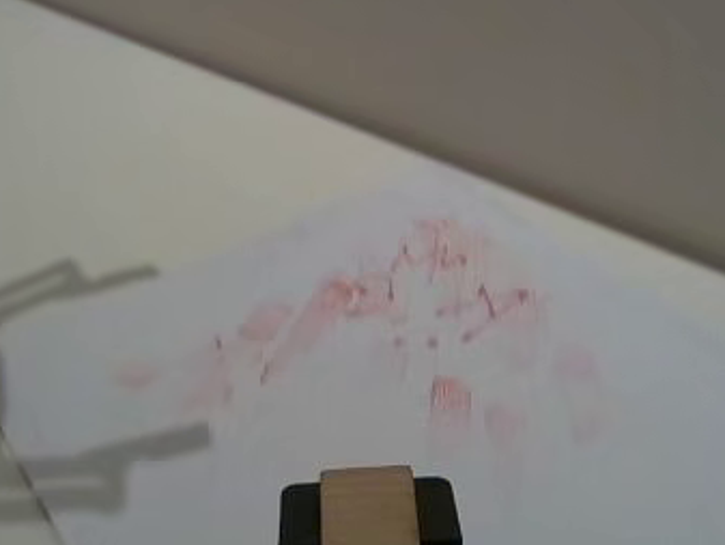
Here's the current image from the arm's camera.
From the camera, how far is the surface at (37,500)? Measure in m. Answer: About 0.24 metres from the camera.
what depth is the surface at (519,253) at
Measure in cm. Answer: Approximately 33 centimetres.
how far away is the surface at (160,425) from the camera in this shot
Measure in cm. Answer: 26 centimetres or so.
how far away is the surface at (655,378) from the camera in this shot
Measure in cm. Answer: Around 28 centimetres.
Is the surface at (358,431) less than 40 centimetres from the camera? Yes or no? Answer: Yes
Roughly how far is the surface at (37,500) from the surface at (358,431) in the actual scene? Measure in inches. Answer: They're about 4 inches apart.
